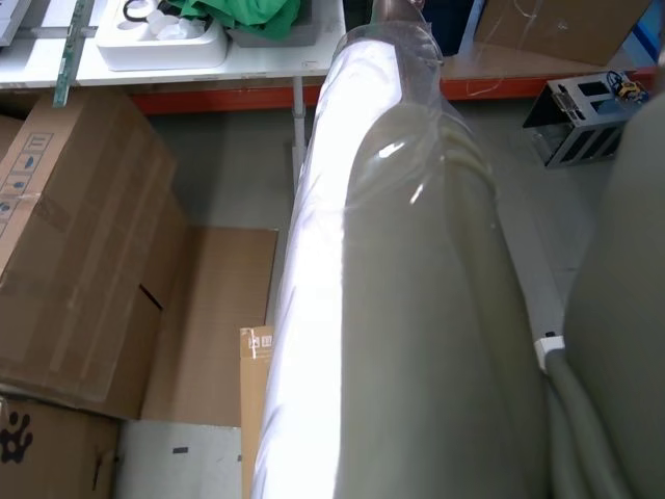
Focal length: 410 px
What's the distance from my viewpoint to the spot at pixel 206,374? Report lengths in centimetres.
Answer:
116.6 centimetres
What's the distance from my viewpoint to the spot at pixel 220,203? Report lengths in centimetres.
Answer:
145.6 centimetres
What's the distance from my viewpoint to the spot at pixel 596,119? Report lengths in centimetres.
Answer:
132.6 centimetres
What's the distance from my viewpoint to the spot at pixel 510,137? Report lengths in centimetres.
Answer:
160.5 centimetres
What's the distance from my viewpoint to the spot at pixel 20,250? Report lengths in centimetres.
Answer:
61.9 centimetres
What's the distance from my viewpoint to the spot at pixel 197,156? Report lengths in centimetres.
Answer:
155.0 centimetres
